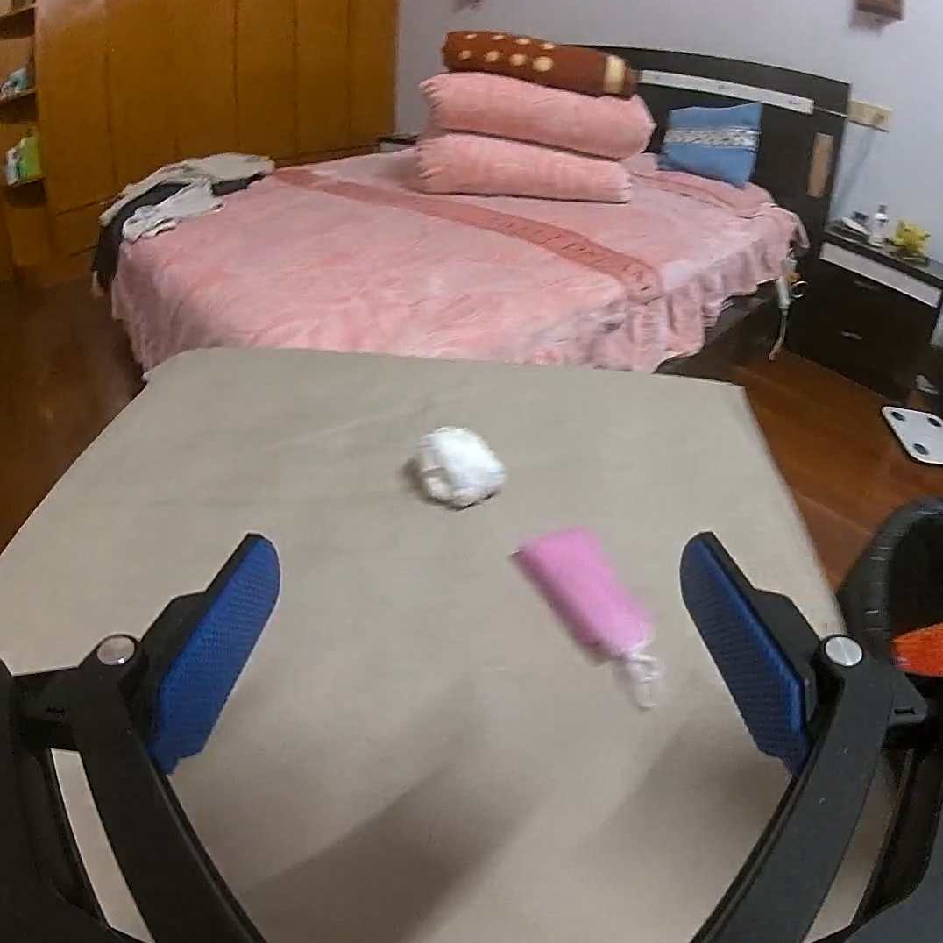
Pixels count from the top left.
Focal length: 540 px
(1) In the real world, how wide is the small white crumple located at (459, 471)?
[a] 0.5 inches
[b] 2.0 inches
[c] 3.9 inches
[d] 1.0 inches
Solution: b
